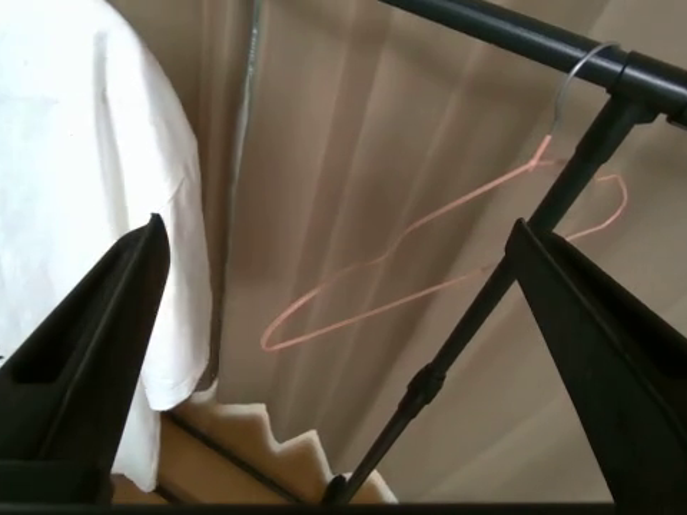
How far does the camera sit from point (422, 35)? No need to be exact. 54 cm
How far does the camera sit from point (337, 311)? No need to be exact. 89 cm
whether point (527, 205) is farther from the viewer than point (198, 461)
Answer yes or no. No
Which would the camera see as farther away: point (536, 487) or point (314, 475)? Point (314, 475)
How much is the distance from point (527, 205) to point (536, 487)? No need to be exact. 63 cm
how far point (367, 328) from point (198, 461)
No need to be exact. 64 cm
